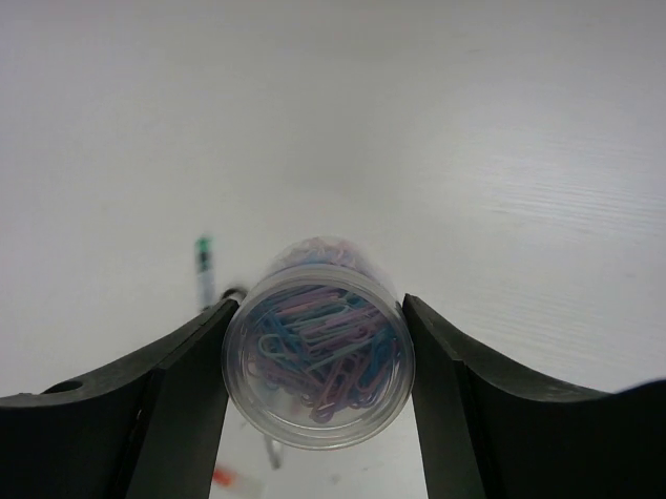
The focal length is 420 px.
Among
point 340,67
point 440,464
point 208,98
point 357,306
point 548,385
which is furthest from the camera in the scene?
point 208,98

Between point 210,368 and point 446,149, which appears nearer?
point 210,368

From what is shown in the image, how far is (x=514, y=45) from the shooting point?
31.8 cm

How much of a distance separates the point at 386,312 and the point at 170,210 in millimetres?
302

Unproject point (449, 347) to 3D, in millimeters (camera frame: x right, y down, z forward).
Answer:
(27, 22, 95)

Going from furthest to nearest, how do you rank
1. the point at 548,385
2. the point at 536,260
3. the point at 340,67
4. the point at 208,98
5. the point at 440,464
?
the point at 208,98
the point at 340,67
the point at 536,260
the point at 440,464
the point at 548,385

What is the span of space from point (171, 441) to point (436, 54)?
1.089ft

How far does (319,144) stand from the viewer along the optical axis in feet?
1.133

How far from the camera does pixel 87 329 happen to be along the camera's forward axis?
0.385 m

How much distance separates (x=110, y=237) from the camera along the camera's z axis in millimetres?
381

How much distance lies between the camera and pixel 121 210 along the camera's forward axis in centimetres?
38.0

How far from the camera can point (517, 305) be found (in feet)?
1.028

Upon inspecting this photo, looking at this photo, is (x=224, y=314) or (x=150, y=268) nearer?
(x=224, y=314)

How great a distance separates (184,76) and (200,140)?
61 mm

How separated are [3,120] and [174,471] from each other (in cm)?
46.3

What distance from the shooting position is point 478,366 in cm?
8.4

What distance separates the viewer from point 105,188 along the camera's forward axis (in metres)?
0.384

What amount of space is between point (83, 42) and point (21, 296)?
0.821 ft

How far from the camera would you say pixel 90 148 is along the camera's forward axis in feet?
1.271

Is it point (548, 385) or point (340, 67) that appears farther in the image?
point (340, 67)

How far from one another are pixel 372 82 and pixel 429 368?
284 mm

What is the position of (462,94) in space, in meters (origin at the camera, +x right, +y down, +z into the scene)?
(0.102, -0.122, 0.324)

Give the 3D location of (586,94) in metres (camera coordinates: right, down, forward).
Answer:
(0.190, -0.116, 0.307)
